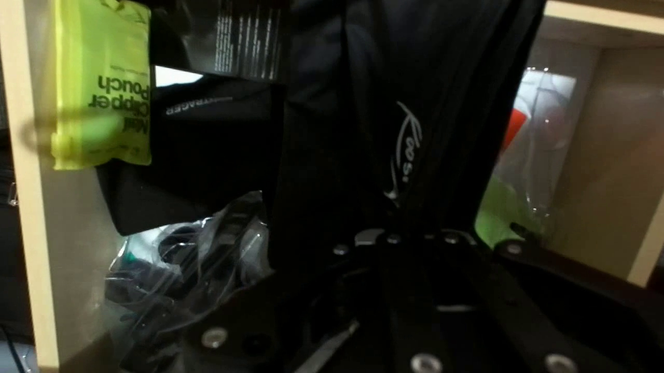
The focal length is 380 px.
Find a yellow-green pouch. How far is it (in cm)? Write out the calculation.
Position in the image: (103, 94)
Edge pixels: (55, 85), (151, 85)
Apparent size = 151 - 55 = 96 px
Real size ≈ 5.0 cm
Depth = focal length * real size / apparent size = 380 * 5.0 / 96 = 19.8 cm
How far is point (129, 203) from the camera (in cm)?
24.2
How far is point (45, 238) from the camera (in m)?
0.192
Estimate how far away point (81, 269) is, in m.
0.227
